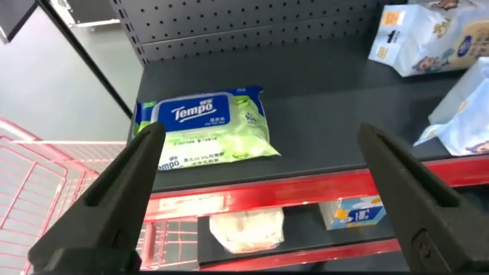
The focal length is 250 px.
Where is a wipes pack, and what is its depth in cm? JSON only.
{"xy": [203, 125], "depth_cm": 31.5}
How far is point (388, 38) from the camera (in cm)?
39.6
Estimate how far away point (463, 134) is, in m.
0.298
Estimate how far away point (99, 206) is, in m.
0.082
